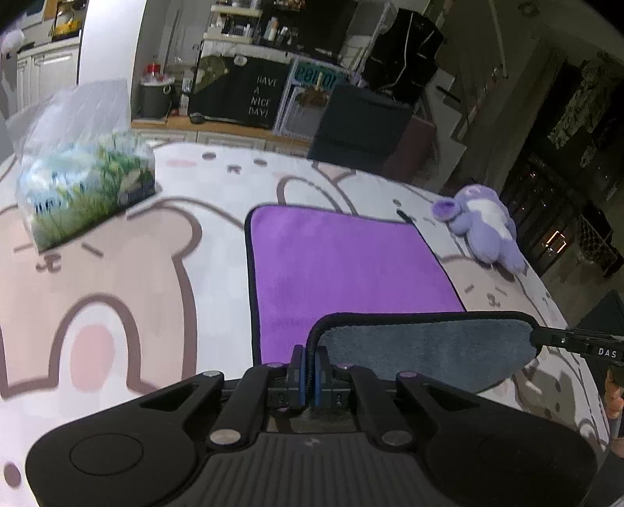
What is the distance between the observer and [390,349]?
18.6 cm

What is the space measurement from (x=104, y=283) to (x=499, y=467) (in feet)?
0.991

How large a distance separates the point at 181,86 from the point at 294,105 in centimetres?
84.5

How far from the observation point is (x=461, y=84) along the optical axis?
1615 mm

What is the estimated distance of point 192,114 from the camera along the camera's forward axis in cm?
161.7

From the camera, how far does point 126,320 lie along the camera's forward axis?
0.215 meters

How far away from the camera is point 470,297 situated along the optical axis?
15.77 inches

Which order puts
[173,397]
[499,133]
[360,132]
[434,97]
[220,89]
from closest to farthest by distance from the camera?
[173,397] → [360,132] → [220,89] → [434,97] → [499,133]

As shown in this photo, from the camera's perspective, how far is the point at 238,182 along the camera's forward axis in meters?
0.397

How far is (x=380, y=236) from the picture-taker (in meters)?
0.413

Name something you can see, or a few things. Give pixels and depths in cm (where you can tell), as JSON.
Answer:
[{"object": "grey underside", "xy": [424, 351]}, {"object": "purple plush toy", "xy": [484, 230], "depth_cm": 46.7}, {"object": "purple towel", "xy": [343, 265], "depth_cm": 34.2}]

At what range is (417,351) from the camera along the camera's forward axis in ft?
0.638

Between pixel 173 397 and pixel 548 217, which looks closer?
pixel 173 397

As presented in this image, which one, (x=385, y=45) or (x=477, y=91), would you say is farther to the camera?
(x=477, y=91)

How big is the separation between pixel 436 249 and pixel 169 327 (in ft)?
1.356

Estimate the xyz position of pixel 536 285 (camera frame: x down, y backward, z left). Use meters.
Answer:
(0.002, -0.539, -0.535)

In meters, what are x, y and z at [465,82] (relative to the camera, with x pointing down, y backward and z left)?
(-1.565, -1.607, -1.199)

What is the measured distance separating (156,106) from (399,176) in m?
1.805
